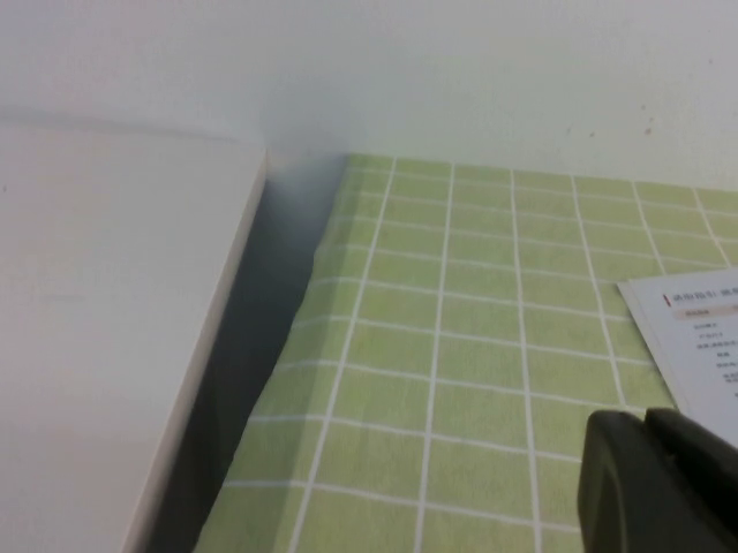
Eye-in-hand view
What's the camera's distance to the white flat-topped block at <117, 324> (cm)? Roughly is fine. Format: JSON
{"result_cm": 39}
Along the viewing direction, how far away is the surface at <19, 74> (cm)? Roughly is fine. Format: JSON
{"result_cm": 59}
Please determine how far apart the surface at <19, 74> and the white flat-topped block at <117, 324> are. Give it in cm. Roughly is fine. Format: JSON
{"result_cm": 32}
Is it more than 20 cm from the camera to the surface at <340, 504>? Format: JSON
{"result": true}
